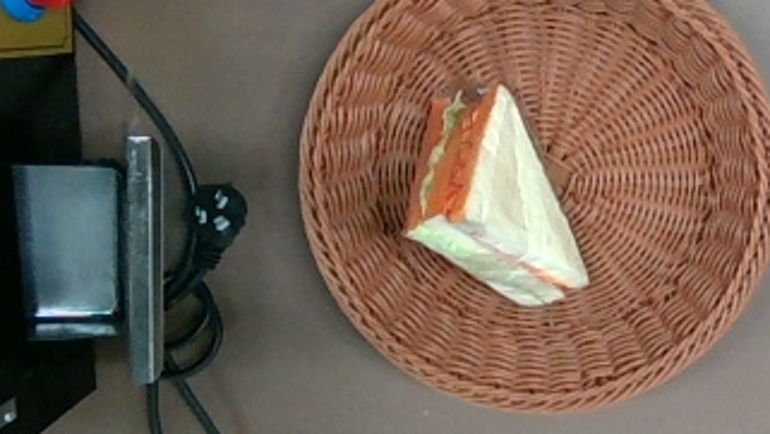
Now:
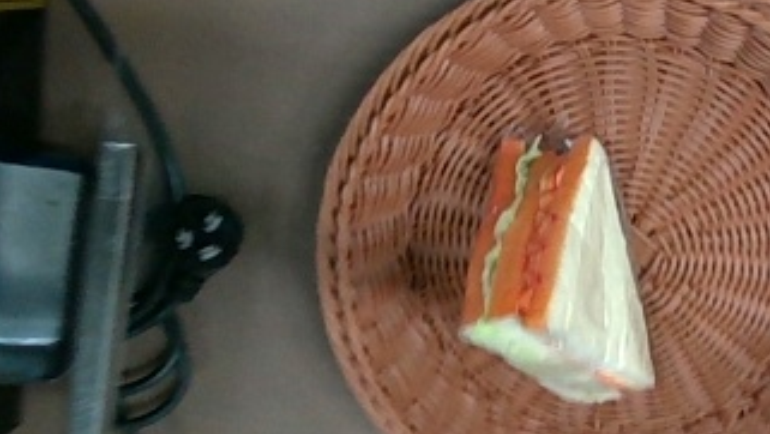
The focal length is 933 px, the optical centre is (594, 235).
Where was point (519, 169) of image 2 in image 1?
[445, 117]
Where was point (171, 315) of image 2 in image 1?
[200, 282]
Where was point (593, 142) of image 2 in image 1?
[501, 88]
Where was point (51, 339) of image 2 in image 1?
[110, 306]
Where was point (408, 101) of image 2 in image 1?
[353, 77]
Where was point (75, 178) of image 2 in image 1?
[111, 172]
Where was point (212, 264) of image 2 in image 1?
[226, 234]
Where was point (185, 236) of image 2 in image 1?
[202, 212]
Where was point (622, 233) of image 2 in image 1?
[538, 159]
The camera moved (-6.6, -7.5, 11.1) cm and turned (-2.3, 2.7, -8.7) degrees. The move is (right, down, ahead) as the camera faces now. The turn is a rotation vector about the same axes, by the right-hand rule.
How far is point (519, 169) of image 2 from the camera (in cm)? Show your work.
In image 1: (445, 117)
Lens distortion: small
With the camera's turn undone = (445, 117) rotated by (2.3, -2.7, 8.7) degrees = (421, 53)
Shift in y = 53 - 169 = -116 px
Pixels from centre = 53 - 235 = -182 px
Depth = (focal length × move down - pixels from centre × move ahead) / shift = (933 × (-7.5) - (-182) × 11.1) / (-116) = (-6997.5 - (-2020.2)) / (-116) = -4977.3 / (-116) = 42.9 cm
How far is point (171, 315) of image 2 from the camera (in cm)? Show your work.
In image 1: (200, 282)
Lens distortion: small
With the camera's turn undone = (200, 282) rotated by (2.3, -2.7, 8.7) degrees = (147, 180)
Shift in y = 180 - 315 = -135 px
Pixels from centre = 180 - 235 = -55 px
Depth = (focal length × move down - pixels from centre × move ahead) / shift = (933 × (-7.5) - (-55) × 11.1) / (-135) = (-6997.5 - (-610.5)) / (-135) = -6387 / (-135) = 47.3 cm
